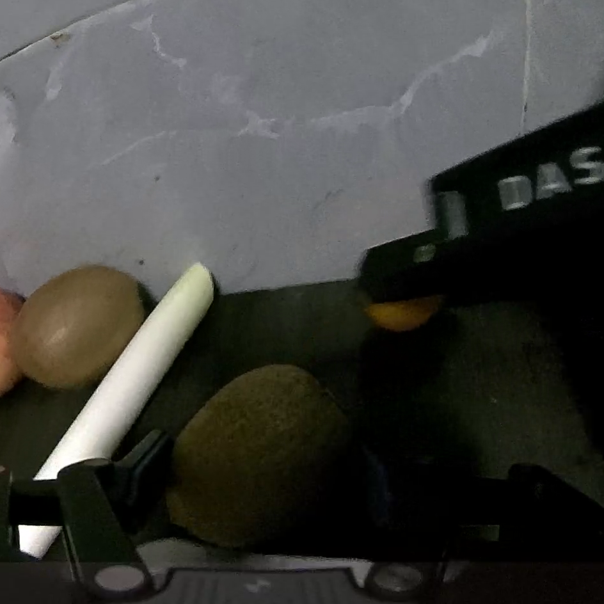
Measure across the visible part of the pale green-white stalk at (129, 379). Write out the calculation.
Actual span ≈ 2.0 cm
Opposite edges: (111, 366), (151, 394)
Apparent span = √((151 − 111)² + (394 − 366)²) = 49 px
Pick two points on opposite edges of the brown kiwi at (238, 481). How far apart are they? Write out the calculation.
Actual span ≈ 6.2 cm
Opposite edges: (190, 535), (324, 387)
Apparent span = √((324 − 190)² + (535 − 387)²) = 200 px
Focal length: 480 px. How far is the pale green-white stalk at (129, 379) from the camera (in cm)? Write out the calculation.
Depth = focal length × actual span ÷ apparent span = 480 × 2.0 ÷ 49 = 19.6 cm
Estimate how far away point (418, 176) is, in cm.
16.4
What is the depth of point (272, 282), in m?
0.221
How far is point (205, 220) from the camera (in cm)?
19.2
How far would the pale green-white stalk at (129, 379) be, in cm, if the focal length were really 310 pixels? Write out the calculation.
Depth = focal length × actual span ÷ apparent span = 310 × 2.0 ÷ 49 = 12.7 cm
